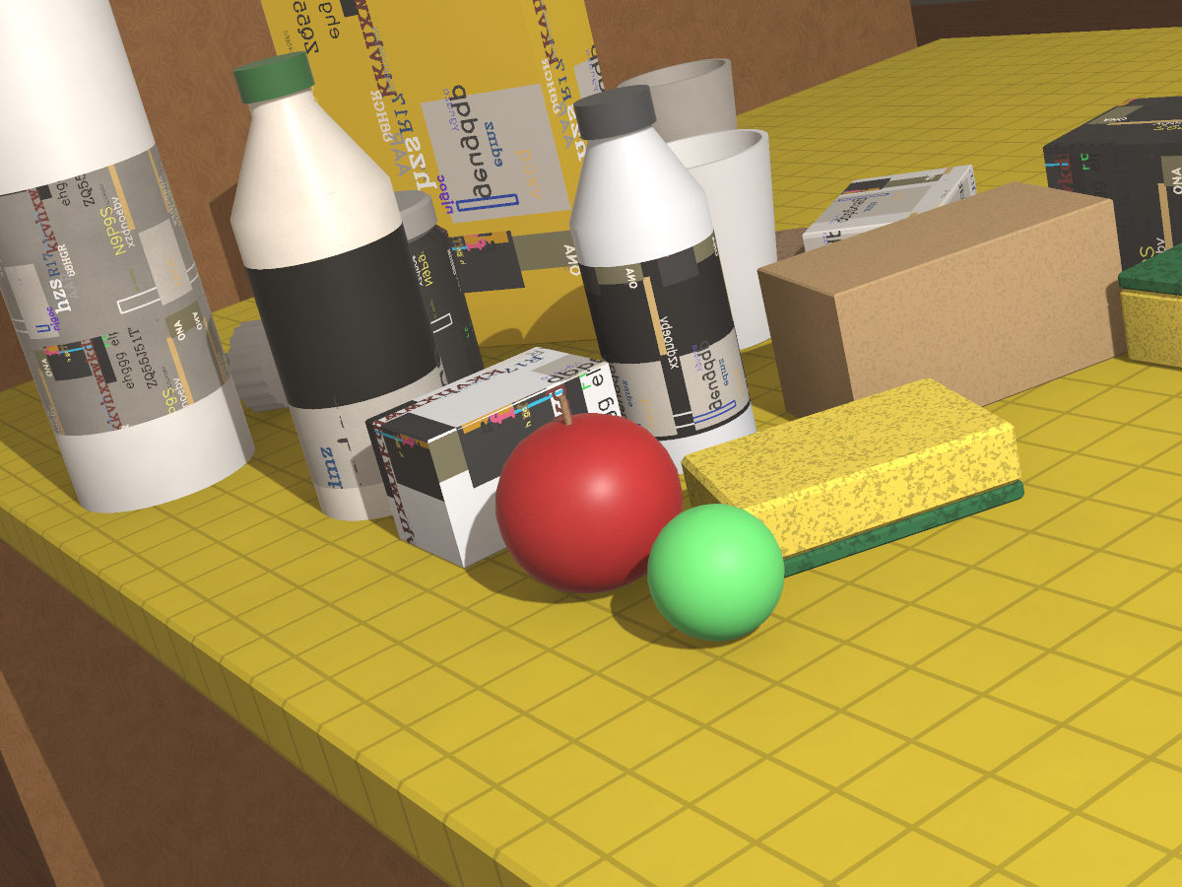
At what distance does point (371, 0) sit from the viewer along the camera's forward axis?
839mm

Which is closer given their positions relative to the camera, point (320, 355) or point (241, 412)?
point (320, 355)

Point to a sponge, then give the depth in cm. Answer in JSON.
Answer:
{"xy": [863, 472], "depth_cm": 55.2}

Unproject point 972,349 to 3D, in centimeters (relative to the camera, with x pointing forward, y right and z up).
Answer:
(64.5, 14.7, 3.6)

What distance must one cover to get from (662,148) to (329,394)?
0.551 feet

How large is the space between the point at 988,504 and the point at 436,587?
20.1 centimetres

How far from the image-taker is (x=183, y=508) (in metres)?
0.77

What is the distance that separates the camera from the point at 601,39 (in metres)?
1.32

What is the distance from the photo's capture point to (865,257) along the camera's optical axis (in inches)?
25.75

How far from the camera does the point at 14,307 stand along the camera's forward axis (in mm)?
761

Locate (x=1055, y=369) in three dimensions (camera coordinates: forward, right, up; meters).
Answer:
(0.660, 0.184, 0.029)

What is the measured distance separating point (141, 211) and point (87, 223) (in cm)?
2.6

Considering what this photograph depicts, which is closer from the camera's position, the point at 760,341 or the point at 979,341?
the point at 979,341

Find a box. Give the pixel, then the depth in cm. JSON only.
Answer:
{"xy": [951, 301], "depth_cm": 63.6}

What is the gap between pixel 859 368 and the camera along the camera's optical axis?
2.064 feet

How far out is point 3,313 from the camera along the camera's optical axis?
3.610ft

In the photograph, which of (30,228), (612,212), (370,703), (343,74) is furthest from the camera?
(343,74)

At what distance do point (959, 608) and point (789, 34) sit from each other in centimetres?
100.6

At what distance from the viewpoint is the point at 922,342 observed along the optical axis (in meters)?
0.64
